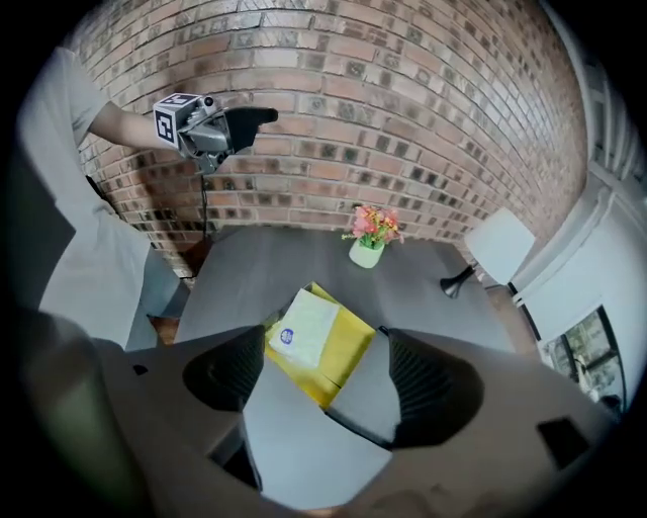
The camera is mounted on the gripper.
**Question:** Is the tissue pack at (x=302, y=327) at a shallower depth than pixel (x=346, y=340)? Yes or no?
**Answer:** Yes.

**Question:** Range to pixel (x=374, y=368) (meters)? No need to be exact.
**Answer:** In this image, the depth of pixel (x=374, y=368) is roughly 0.25 m.

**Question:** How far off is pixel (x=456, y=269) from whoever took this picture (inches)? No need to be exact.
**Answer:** Pixel (x=456, y=269) has a depth from the camera of 24 in.

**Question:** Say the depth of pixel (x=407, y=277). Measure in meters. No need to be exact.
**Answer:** Seen from the camera, pixel (x=407, y=277) lies at a depth of 0.53 m.

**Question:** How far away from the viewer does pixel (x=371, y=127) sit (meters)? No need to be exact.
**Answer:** Looking through the camera, pixel (x=371, y=127) is about 0.36 m away.

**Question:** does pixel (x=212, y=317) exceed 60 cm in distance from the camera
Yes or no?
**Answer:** No.

